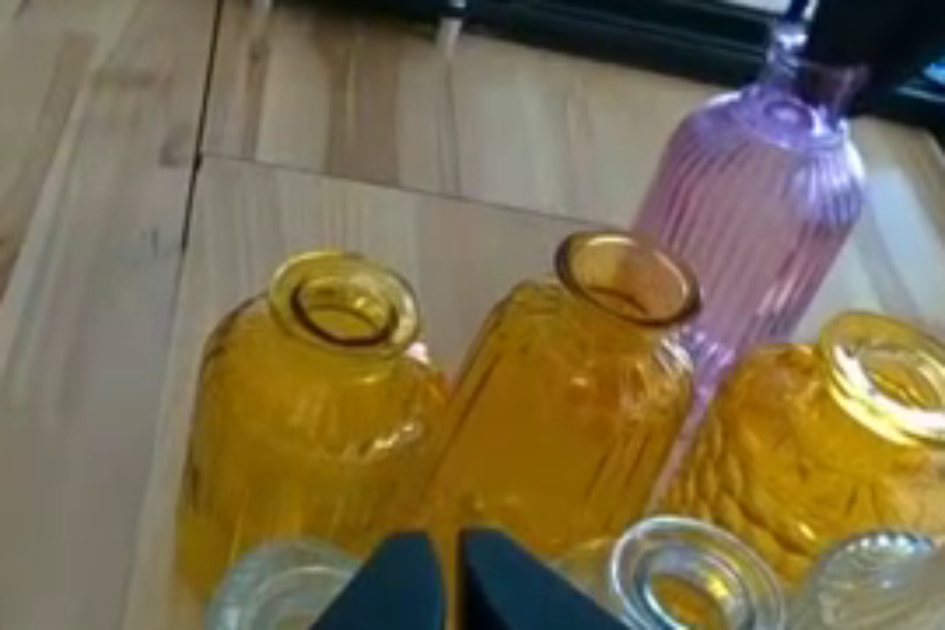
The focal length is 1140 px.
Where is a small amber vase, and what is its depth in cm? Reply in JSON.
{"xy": [320, 379], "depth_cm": 25.6}
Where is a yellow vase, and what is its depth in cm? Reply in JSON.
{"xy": [568, 407], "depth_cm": 27.2}
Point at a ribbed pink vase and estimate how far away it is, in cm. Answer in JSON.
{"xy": [754, 197], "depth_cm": 33.0}
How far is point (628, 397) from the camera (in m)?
0.270
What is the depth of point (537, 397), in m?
0.275
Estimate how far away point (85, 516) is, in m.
0.377
